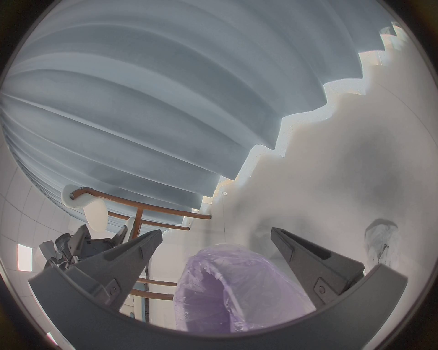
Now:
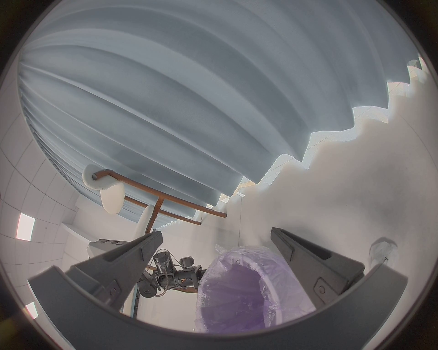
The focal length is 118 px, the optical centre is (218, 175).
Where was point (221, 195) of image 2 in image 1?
[203, 197]
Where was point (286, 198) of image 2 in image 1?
[265, 190]
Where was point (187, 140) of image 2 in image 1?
[151, 146]
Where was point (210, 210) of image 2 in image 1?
[195, 214]
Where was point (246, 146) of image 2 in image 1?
[214, 143]
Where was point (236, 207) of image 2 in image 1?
[219, 207]
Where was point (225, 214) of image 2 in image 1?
[210, 216]
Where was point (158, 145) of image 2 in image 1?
[128, 155]
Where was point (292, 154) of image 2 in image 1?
[263, 143]
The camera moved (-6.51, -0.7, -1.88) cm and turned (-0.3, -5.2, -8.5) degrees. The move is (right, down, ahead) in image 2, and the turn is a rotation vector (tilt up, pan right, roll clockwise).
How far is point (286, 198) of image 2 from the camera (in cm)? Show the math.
Match in image 1: (265, 190)
Lens distortion: too large to triangulate
Depth by eye ≈ 41.7 cm
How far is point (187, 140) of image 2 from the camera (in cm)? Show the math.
Match in image 1: (151, 146)
Lens distortion: too large to triangulate
Depth by eye ≈ 39.4 cm
